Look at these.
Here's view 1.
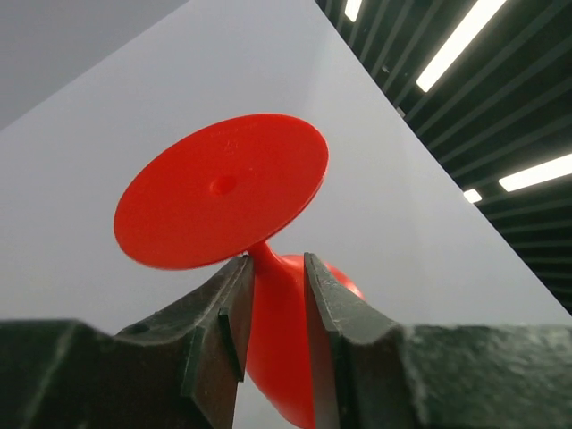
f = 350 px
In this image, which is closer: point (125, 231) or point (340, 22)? Point (125, 231).
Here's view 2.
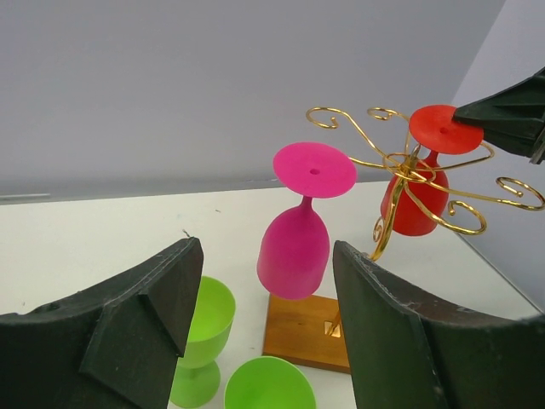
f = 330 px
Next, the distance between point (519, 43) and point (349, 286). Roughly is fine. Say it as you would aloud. Nine hundred twenty-three millimetres.
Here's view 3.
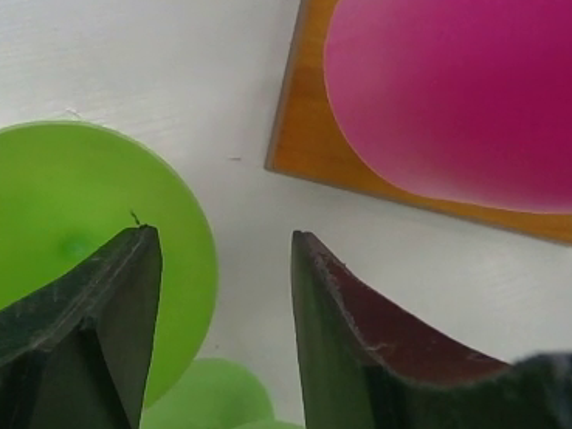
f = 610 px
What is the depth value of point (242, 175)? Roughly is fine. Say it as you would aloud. Three hundred forty millimetres.
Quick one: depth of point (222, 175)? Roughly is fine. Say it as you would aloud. Three hundred thirty-seven millimetres.
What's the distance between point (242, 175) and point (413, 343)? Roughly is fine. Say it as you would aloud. Two hundred sixty-five millimetres.
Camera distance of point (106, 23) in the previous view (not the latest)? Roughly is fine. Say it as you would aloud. Five hundred forty millimetres.
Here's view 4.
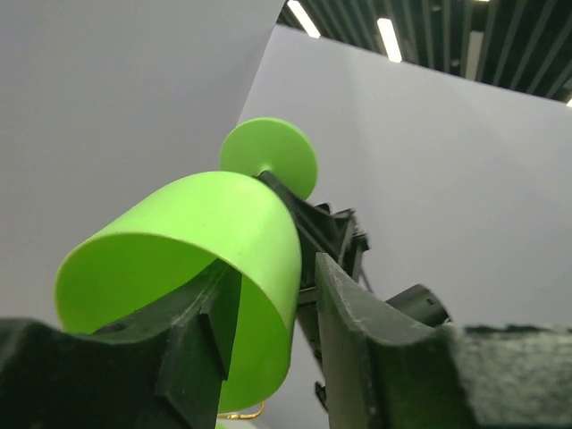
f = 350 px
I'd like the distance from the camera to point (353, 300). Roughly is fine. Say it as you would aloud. Ninety millimetres.
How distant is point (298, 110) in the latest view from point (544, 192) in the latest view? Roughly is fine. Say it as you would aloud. Five hundred ninety-two millimetres.
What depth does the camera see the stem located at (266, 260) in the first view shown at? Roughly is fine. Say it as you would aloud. One hundred forty-two millimetres.
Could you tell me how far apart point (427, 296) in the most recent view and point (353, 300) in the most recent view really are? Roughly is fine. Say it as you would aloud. Two hundred thirty-three millimetres.
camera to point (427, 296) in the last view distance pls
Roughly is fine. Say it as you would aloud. Two hundred ninety-six millimetres.
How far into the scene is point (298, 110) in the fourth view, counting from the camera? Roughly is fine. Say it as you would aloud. Nine hundred twelve millimetres.
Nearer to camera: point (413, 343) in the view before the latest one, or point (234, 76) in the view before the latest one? Point (413, 343) in the view before the latest one.
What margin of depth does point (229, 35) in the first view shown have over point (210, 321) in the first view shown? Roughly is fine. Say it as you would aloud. Six hundred thirty-four millimetres.
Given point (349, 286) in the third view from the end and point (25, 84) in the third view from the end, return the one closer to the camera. Point (349, 286) in the third view from the end.
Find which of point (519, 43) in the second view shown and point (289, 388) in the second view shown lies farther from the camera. Point (519, 43) in the second view shown.
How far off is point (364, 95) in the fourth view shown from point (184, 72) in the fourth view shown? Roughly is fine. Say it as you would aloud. Four hundred twenty-five millimetres.
